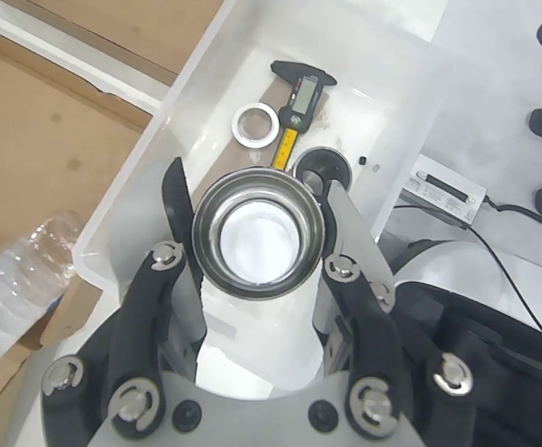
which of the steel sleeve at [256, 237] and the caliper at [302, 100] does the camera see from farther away The caliper.
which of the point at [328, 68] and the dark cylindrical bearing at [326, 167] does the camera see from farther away The point at [328, 68].
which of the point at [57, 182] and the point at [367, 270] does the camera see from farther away The point at [57, 182].
